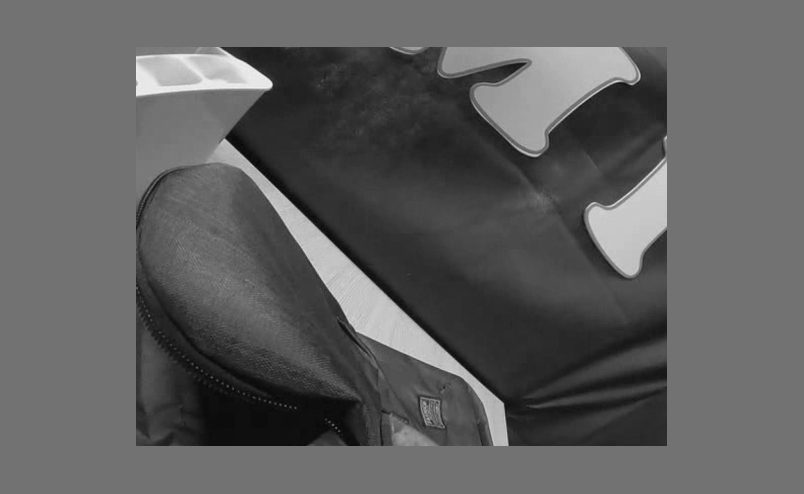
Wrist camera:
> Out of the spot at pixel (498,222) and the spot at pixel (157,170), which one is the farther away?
That's the spot at pixel (498,222).
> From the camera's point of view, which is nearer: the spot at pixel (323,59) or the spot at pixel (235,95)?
Closer: the spot at pixel (235,95)
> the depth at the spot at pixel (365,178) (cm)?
46.4 centimeters.
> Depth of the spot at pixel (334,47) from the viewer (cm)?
Roughly 39.6 centimeters from the viewpoint.
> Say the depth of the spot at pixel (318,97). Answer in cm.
43.1 centimeters or so.
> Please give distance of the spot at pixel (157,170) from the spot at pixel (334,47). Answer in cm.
About 33.5 centimeters.
